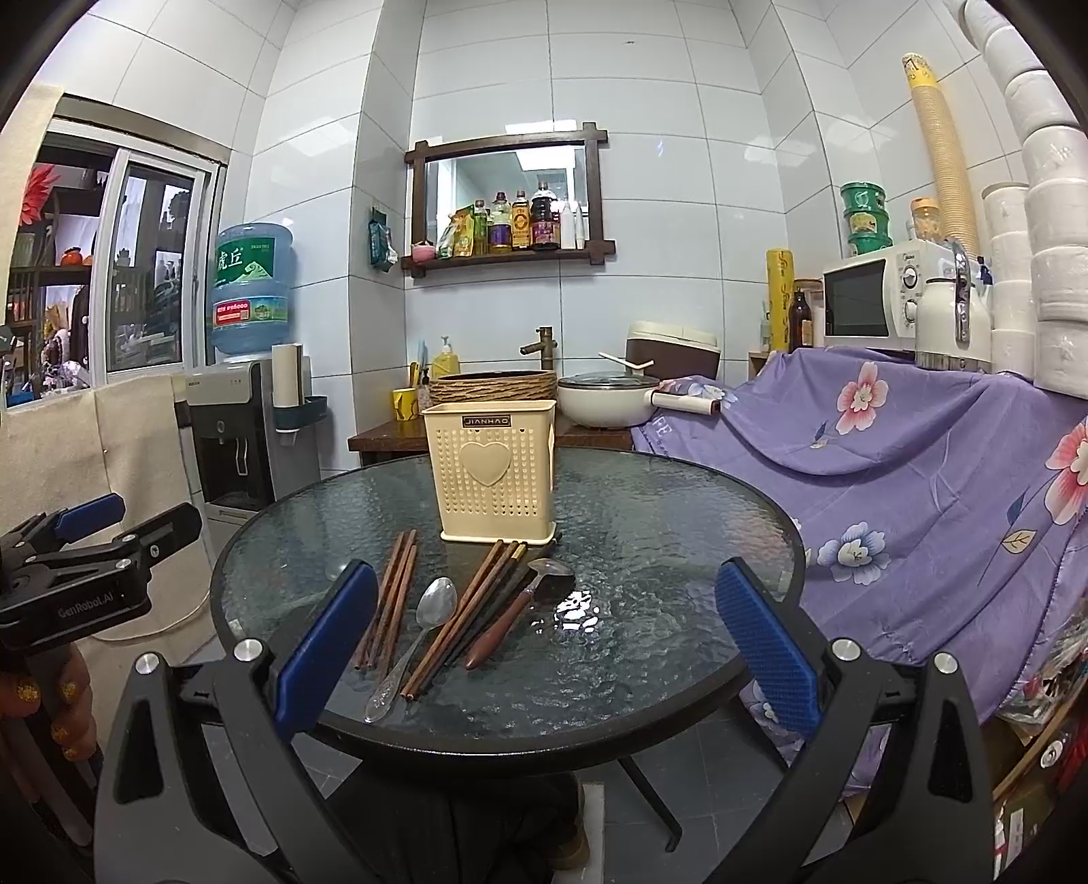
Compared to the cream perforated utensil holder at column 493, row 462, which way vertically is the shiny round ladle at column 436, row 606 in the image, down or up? down
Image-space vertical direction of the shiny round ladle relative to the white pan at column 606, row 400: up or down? down
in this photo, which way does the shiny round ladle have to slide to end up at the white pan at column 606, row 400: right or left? right
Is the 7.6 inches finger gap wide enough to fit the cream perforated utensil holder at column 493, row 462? yes
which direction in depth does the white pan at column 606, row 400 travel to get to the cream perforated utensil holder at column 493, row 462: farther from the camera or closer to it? closer
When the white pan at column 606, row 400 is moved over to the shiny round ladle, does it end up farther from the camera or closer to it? closer
